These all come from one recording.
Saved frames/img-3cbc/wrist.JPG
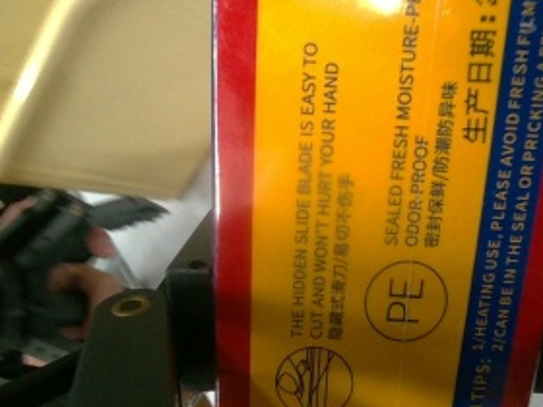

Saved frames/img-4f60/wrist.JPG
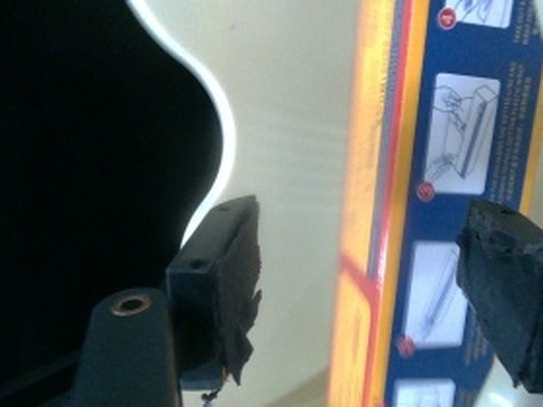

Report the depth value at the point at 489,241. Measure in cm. 8.8 cm
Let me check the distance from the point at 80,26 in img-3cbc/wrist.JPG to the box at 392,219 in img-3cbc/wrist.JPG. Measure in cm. 23.7 cm
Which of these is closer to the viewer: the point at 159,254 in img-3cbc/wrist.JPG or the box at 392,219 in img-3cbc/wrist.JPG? the box at 392,219 in img-3cbc/wrist.JPG
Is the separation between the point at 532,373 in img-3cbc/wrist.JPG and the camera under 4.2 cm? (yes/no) no
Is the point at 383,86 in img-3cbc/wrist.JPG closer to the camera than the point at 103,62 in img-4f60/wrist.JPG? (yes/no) yes
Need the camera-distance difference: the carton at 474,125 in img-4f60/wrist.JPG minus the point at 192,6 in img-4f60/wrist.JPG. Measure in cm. -8.2 cm
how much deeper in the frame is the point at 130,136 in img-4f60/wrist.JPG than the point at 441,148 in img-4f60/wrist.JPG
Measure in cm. 10.8 cm
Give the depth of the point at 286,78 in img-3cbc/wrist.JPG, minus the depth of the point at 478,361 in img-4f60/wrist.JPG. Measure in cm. -8.1 cm
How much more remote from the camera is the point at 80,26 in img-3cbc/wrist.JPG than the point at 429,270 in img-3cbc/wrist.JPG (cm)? 17.7 cm
